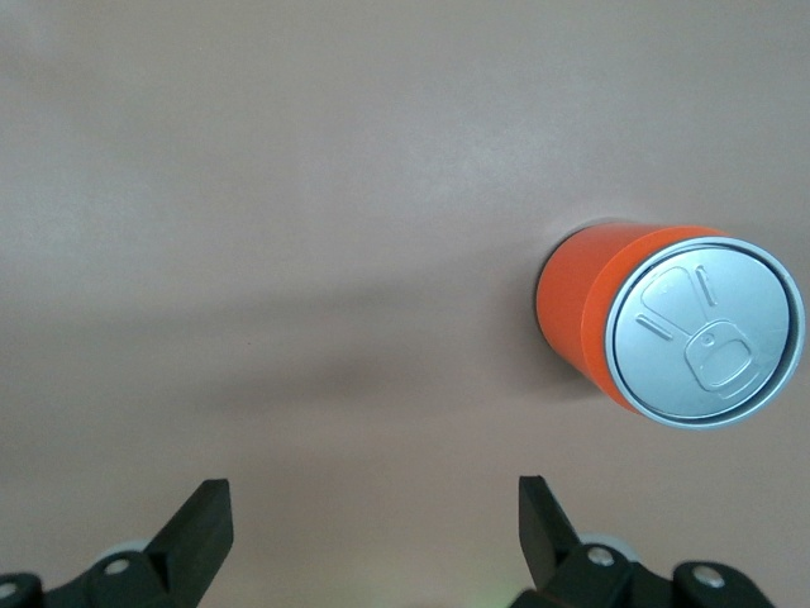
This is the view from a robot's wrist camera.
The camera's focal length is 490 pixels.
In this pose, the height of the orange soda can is 0.20m.
